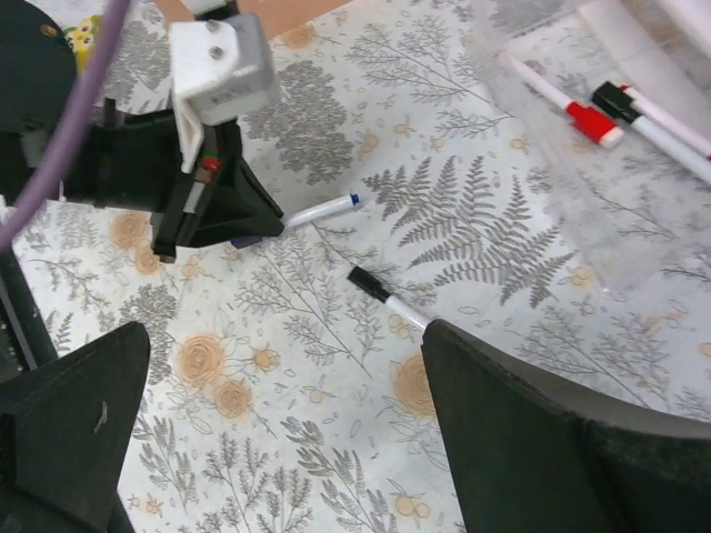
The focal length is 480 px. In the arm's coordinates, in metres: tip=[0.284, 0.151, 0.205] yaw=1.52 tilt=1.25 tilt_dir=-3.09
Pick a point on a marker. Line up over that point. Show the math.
Marker: at (363, 280)
Spot straight below the gripper: (378, 396)
Gap right in the picture ≈ -0.003 m
Gap up in the picture ≈ 0.080 m
Picture right, in the arm's axes = (cos(yaw), sin(yaw)) = (cos(1.52), sin(1.52)) = (0.051, 0.999)
Picture up, in the arm's axes = (-sin(yaw), cos(yaw)) = (-0.999, 0.051)
Move = gap right * picture right + gap up * picture up = -0.003 * (0.051, 0.999) + 0.080 * (-0.999, 0.051) = (-0.080, 0.001) m
Goal = tip + move = (0.284, 0.151) + (-0.080, 0.001) = (0.204, 0.152) m
Distance to move = sqrt((-0.080)^2 + 0.001^2) = 0.080 m
Lined up to begin with (within 0.02 m)? 0.080 >= 0.02, so no
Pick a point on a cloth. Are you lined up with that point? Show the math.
Cloth: at (288, 444)
Spot straight below the gripper: (378, 396)
Gap right in the picture ≈ -0.065 m
Gap up in the picture ≈ -0.030 m
Picture right, in the arm's axes = (cos(yaw), sin(yaw)) = (cos(1.52), sin(1.52)) = (0.051, 0.999)
Picture up, in the arm's axes = (-sin(yaw), cos(yaw)) = (-0.999, 0.051)
Move = gap right * picture right + gap up * picture up = -0.065 * (0.051, 0.999) + (-0.030) * (-0.999, 0.051) = (0.027, -0.066) m
Goal = tip + move = (0.284, 0.151) + (0.027, -0.066) = (0.311, 0.085) m
Distance to move = sqrt(0.027^2 + (-0.066)^2) = 0.071 m
Lined up (within 0.02 m)? 0.071 >= 0.02, so no
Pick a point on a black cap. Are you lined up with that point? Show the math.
Black cap: at (611, 100)
Spot straight below the gripper: (378, 396)
Gap right in the picture ≈ 0.174 m
Gap up in the picture ≈ 0.185 m
Picture right, in the arm's axes = (cos(yaw), sin(yaw)) = (cos(1.52), sin(1.52)) = (0.051, 0.999)
Picture up, in the arm's axes = (-sin(yaw), cos(yaw)) = (-0.999, 0.051)
Move = gap right * picture right + gap up * picture up = 0.174 * (0.051, 0.999) + 0.185 * (-0.999, 0.051) = (-0.176, 0.183) m
Goal = tip + move = (0.284, 0.151) + (-0.176, 0.183) = (0.108, 0.334) m
Distance to move = sqrt((-0.176)^2 + 0.183^2) = 0.254 m
Lined up (within 0.02 m)? 0.254 >= 0.02, so no
